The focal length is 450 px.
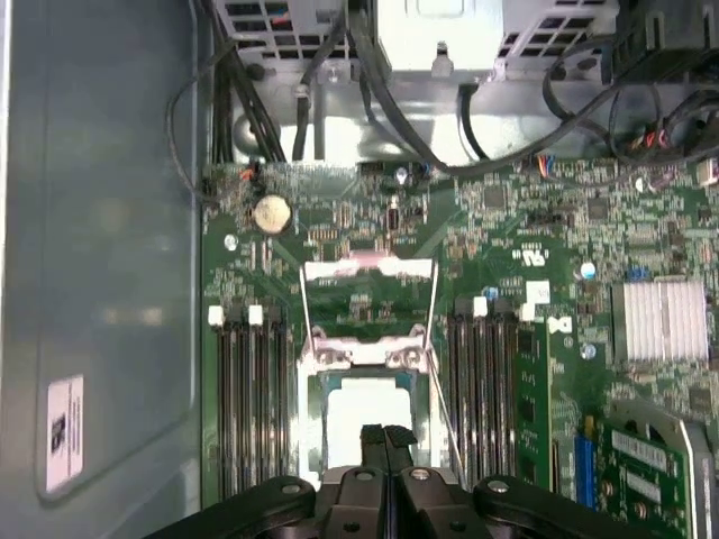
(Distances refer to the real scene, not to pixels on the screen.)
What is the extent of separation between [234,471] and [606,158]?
0.882ft

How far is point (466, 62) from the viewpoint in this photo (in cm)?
16.8

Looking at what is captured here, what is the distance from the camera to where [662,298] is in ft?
0.776

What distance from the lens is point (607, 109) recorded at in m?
0.252

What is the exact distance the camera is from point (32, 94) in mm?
117

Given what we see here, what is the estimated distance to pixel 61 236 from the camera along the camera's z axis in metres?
0.130

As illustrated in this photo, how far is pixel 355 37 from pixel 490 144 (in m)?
0.116

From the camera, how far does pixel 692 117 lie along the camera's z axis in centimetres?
25.0

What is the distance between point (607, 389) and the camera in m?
0.242

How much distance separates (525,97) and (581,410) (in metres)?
0.184

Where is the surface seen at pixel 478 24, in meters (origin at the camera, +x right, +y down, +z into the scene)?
(0.046, -0.096, 0.169)

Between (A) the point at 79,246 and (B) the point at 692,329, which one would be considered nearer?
(A) the point at 79,246

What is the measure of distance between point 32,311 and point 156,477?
0.358 ft

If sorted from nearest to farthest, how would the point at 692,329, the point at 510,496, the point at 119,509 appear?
the point at 510,496
the point at 119,509
the point at 692,329

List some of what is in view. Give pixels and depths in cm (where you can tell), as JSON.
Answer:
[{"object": "cpu cover", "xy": [396, 267], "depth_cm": 24.5}, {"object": "thin wire locking lever", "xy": [447, 413]}, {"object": "case wall", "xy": [102, 282], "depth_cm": 15.4}]

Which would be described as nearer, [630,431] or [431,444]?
[630,431]

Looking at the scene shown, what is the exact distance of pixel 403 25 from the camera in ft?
0.554

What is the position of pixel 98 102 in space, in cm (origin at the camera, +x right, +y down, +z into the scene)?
(-8.8, -5.9, 15.1)
